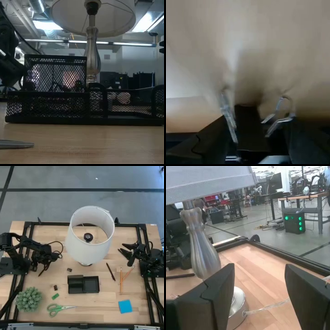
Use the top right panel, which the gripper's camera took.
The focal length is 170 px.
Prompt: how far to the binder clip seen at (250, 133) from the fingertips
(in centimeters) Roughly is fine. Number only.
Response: 3

